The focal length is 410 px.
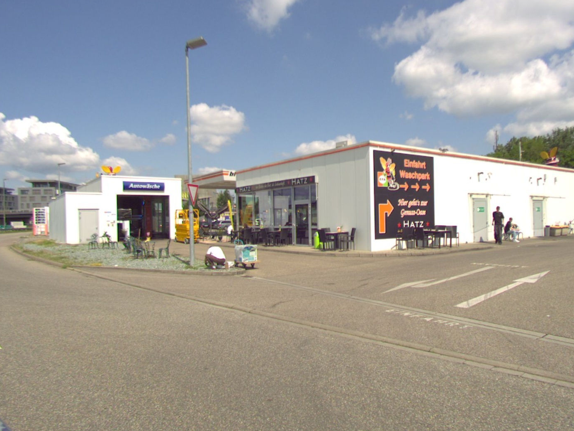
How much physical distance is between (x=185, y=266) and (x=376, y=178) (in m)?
8.07

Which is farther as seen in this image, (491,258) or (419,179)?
(419,179)

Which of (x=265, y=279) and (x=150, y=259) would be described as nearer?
(x=265, y=279)

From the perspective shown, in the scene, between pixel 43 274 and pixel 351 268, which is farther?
pixel 43 274

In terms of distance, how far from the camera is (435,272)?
36.7 ft

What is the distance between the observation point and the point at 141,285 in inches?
422

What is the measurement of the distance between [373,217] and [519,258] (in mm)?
5530

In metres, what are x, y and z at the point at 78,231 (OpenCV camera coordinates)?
(-13.48, 1.03, 28.18)

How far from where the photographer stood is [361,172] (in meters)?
16.9

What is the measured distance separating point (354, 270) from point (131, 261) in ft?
29.3

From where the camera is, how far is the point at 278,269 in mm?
13484

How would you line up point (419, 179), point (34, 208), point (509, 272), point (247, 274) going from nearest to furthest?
point (509, 272), point (247, 274), point (419, 179), point (34, 208)

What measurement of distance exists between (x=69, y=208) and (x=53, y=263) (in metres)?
11.7

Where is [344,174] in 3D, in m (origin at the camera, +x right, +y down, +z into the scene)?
(2.51, -1.74, 17.91)

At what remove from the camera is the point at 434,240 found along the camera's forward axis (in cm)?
1872

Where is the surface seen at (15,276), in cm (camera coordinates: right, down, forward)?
(-814, 180, 1321)

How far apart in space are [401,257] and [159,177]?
21.2 metres

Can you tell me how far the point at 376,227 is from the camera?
54.8 ft

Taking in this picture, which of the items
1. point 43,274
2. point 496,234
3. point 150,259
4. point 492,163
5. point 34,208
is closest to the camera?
point 43,274

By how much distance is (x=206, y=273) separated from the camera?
12.8 meters

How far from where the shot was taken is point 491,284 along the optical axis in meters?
8.69

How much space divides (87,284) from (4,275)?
443cm

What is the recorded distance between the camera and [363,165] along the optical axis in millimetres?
16840
